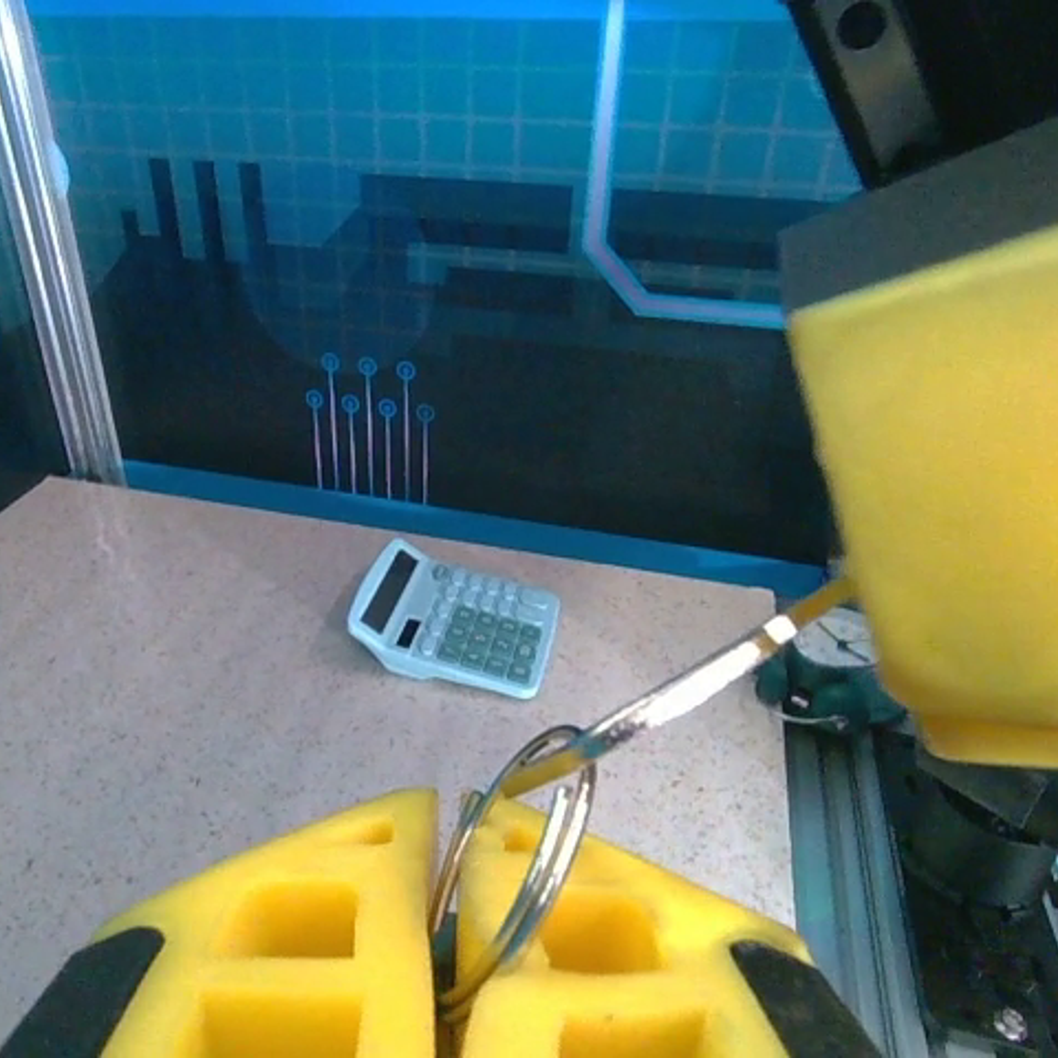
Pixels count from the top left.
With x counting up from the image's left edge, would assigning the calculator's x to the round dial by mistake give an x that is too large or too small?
too small
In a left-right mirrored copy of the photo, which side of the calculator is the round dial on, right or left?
left
